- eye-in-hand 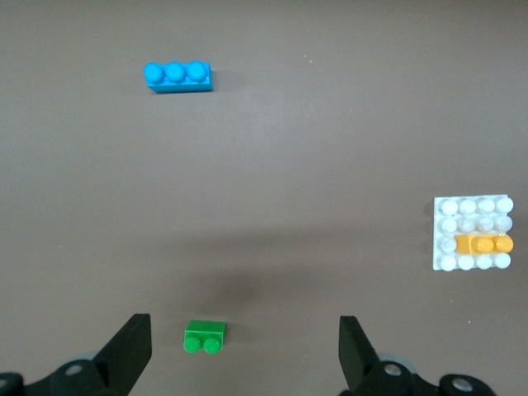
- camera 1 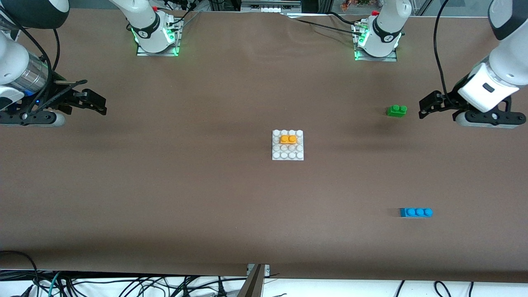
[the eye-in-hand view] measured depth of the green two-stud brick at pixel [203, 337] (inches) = 20
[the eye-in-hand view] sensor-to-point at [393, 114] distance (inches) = 21
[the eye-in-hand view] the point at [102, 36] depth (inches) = 19
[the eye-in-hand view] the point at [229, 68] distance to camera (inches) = 20
